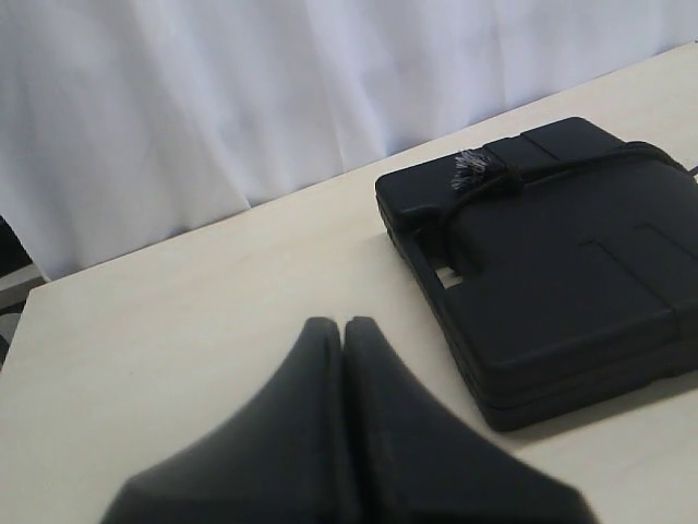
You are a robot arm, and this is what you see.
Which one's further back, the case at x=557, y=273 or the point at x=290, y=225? My answer is the point at x=290, y=225.
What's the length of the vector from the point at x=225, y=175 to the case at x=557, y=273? 43.3 centimetres
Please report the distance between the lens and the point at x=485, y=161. It's about 44.8 centimetres away.
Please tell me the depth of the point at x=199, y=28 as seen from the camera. 58.4 centimetres from the camera.
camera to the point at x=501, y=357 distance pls It's 30.2 centimetres away.
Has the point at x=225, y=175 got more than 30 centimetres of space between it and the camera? yes
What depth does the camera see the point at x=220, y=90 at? Looks like 61.9 centimetres.
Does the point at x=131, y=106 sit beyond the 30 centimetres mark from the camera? yes
